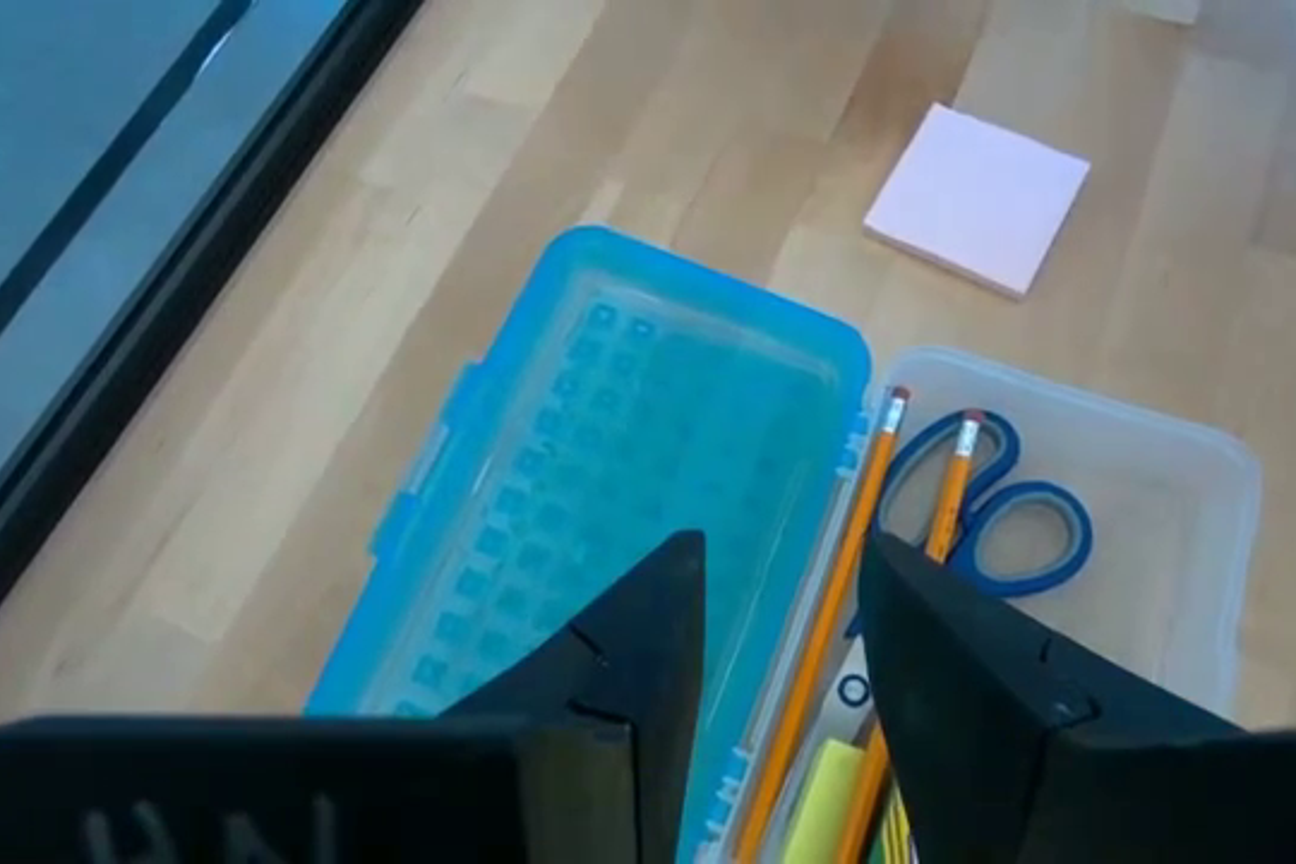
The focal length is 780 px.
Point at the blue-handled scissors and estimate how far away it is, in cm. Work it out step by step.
Pixel: (992, 500)
Edges: (966, 497), (1090, 528)
Size in the image = sqrt((1090 - 966)^2 + (528 - 497)^2) = 128 px
Real size ≈ 4.6 cm
Distance = focal length * real size / size in the image = 780 * 4.6 / 128 = 28.0 cm
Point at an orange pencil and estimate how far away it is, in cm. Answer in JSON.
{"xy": [795, 711], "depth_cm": 27.0}
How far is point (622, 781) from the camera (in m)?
0.059
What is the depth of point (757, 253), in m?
0.350
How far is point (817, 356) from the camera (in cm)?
31.4
